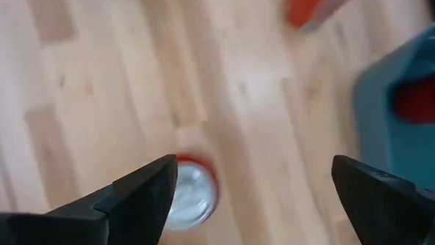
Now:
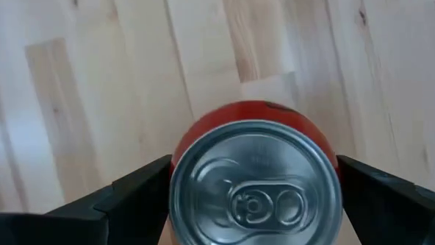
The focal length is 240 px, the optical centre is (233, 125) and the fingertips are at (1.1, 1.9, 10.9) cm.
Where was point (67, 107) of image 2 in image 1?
[56, 151]
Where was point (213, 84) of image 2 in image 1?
[157, 130]
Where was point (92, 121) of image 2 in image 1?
[74, 159]
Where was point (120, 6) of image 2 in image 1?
[95, 84]
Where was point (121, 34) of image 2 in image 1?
[95, 102]
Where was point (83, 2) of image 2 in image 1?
[67, 83]
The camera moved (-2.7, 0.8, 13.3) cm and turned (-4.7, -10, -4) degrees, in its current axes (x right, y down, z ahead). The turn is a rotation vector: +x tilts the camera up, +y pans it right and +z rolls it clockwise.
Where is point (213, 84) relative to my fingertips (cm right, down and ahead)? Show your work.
Match in image 1: (157, 130)
Lens distortion: small
Corrected for the turn = (157, 130) rotated by (4.7, 10, 4) degrees = (201, 107)
Disparity in y = 107 - 84 = 23 px
Pixels from centre = 107 - 125 = -18 px
Depth = (focal length × move down - pixels from centre × move ahead) / disparity = (240 × 0.8 - (-18) × 13.3) / 23 = (192 - (-239.4)) / 23 = 431.4 / 23 = 18.8 cm
Right of the camera = (x - centre x) × depth / focal length = (213 - 233) × 18.8 / 240 = -1.6 cm
Down from the camera = (y - centre y) × depth / focal length = (84 - 125) × 18.8 / 240 = -3.2 cm
From the fingertips = (right, down, depth) - fingertips = (-1.6, -3.2, 18.8) - (1.1, 1.9, 10.9) = (-2.7, -5.1, 7.9) cm
Would closing now pinch that exact spot? no
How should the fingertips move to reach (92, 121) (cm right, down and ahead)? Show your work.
Match in image 1: (74, 159)
Lens distortion: small
Corrected for the turn = (74, 159) rotated by (4.7, 10, 4) degrees = (128, 128)
Disparity in x = 128 - 92 = 36 px
Pixels from centre = 128 - 233 = -105 px
Depth = (focal length × move right - pixels from centre × move ahead) / disparity = (240 × (-2.7) - (-105) × 13.3) / 36 = (-648 - (-1396.5)) / 36 = 748.5 / 36 = 20.8 cm
Right of the camera = (x - centre x) × depth / focal length = (92 - 233) × 20.8 / 240 = -12.2 cm
Down from the camera = (y - centre y) × depth / focal length = (121 - 125) × 20.8 / 240 = -0.3 cm
From the fingertips = (right, down, depth) - fingertips = (-12.2, -0.3, 20.8) - (1.1, 1.9, 10.9) = (-13.3, -2.2, 9.9) cm
Would closing now pinch that exact spot? no
